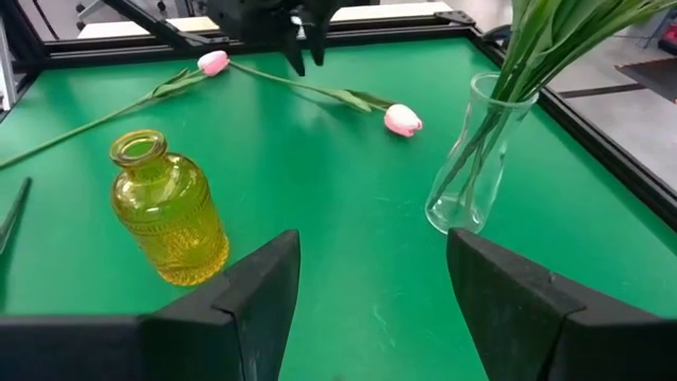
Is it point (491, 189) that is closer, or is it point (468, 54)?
point (491, 189)

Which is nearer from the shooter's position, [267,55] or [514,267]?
[514,267]

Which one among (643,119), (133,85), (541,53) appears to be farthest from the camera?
(643,119)

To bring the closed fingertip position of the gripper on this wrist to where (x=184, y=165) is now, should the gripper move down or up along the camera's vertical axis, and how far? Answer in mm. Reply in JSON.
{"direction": "up", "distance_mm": 36}

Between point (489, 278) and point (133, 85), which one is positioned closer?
point (489, 278)

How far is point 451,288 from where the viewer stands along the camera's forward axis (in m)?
0.290

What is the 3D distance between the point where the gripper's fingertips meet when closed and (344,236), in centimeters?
21.9

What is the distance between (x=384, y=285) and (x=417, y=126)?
21.2 centimetres

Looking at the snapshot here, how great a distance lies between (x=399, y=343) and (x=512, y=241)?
0.152 metres

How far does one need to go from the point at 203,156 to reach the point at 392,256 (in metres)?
0.250

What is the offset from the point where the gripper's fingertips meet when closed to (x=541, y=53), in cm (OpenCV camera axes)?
(10.0, -9.3, 7.6)

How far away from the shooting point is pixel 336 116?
1.519 feet

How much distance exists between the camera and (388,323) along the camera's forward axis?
10.57 inches

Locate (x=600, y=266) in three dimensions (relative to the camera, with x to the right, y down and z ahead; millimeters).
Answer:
(237, 69, 306)

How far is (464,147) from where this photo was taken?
273mm

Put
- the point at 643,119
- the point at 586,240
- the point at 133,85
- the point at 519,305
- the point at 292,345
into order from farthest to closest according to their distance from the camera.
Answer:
the point at 643,119 > the point at 133,85 > the point at 586,240 > the point at 292,345 > the point at 519,305

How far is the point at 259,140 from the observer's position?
0.426 m

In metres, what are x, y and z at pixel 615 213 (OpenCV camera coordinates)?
(0.287, 0.024, 0.350)

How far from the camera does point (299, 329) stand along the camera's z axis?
264mm

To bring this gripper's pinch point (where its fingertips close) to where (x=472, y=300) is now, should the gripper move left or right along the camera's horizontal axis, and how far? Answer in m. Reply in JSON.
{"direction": "right", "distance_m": 0.024}

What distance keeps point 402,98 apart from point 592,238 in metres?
0.290

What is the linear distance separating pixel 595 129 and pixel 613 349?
47.5 cm

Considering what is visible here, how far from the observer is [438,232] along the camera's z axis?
1.086 ft

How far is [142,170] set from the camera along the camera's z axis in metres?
0.217

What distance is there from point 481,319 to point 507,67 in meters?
0.182

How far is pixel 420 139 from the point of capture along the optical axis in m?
0.431

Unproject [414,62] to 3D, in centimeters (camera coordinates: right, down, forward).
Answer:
(12.8, -21.5, 57.7)
